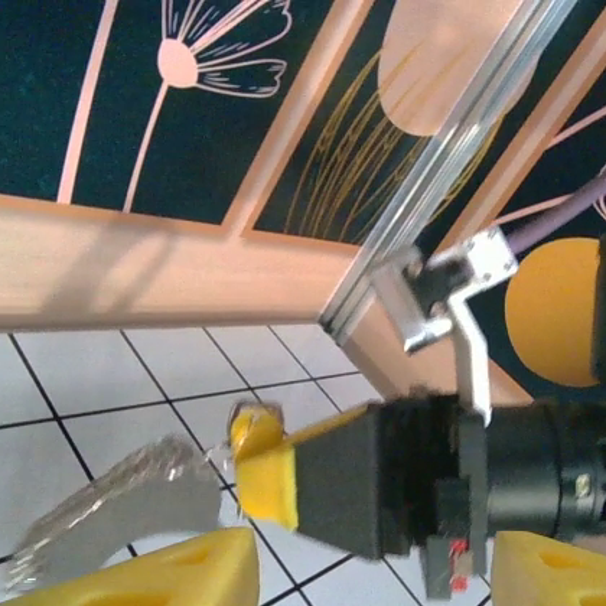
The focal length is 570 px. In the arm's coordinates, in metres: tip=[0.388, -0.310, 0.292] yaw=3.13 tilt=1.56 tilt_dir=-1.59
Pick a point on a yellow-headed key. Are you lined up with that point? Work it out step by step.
Yellow-headed key: at (251, 427)
Spot straight below the gripper: below the picture
Gap right in the picture ≈ -0.009 m
Gap up in the picture ≈ 0.135 m
Picture right, in the arm's axes = (cos(yaw), sin(yaw)) = (cos(3.13), sin(3.13)) = (-1.000, 0.012)
Picture up, in the arm's axes = (-sin(yaw), cos(yaw)) = (-0.012, -1.000)
Move = gap right · picture right + gap up · picture up = -0.009 · (-1.000, 0.012) + 0.135 · (-0.012, -1.000) = (0.007, -0.135) m
Goal = tip + move = (0.388, -0.310) + (0.007, -0.135) = (0.395, -0.445) m
Distance to move = √(0.007² + (-0.135)²) = 0.135 m
Lined up (within 0.02 m)? 0.135 ≥ 0.02, so no
